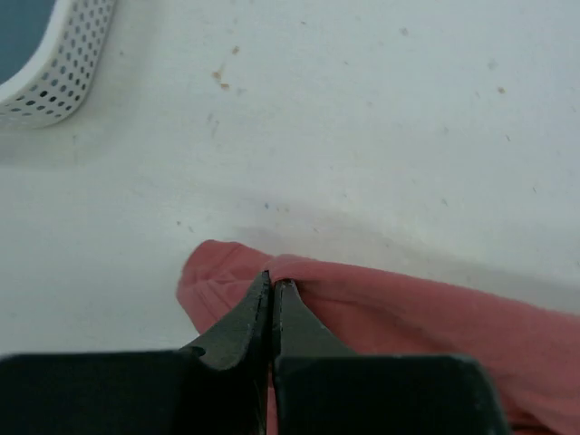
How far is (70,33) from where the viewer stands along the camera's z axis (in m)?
0.254

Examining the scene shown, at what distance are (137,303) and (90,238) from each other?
7.0 cm

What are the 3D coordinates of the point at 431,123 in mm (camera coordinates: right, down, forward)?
(126, -90, 326)

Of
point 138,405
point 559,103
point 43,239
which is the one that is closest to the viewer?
point 138,405

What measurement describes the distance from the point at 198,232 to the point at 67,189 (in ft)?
0.403

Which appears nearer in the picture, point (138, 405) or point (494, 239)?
point (138, 405)

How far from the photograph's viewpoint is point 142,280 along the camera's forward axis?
29.8 cm

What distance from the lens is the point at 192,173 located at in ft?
1.026

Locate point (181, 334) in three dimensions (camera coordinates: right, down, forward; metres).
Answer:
(-0.095, 0.095, 0.292)

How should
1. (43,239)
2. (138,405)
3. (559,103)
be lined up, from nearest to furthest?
(138,405), (43,239), (559,103)

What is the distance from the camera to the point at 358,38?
33.7 cm

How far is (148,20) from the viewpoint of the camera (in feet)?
1.095

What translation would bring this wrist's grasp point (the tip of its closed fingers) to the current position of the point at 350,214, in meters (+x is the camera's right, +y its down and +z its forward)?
(0.056, -0.030, 0.163)

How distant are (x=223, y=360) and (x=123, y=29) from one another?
0.367m

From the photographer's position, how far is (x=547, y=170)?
12.71 inches

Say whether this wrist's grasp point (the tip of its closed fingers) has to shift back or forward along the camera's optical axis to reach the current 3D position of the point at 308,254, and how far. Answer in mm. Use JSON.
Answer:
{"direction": "forward", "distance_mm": 157}

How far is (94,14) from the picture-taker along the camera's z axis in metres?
0.286

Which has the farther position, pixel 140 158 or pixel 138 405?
pixel 140 158

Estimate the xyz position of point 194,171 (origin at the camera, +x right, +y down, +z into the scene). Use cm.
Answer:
(-9.0, -4.3, 31.3)

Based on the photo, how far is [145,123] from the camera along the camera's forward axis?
0.318 meters

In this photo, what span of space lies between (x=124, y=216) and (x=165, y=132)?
0.082 metres

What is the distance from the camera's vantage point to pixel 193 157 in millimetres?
315

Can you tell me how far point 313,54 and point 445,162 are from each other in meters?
0.159

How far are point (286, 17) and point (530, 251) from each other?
313 millimetres

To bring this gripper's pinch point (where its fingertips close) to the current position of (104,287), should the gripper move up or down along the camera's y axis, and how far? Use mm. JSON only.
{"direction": "down", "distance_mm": 32}

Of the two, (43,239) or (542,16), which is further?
(542,16)

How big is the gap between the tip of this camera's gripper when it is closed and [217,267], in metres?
0.134
